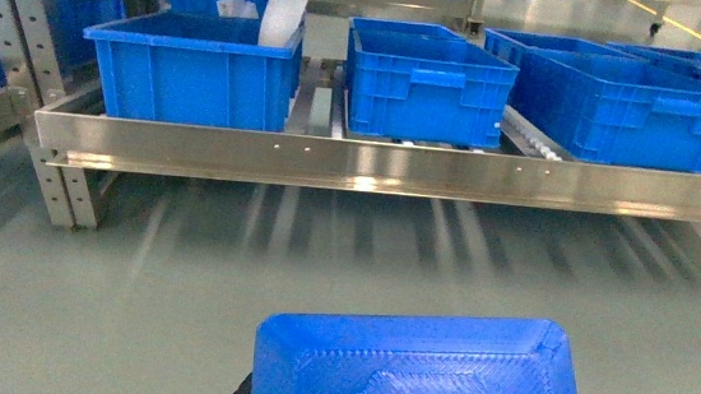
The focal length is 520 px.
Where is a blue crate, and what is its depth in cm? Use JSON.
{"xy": [172, 68], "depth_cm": 90.6}
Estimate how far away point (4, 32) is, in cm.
96.5
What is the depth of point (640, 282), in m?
1.330
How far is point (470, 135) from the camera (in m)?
1.066
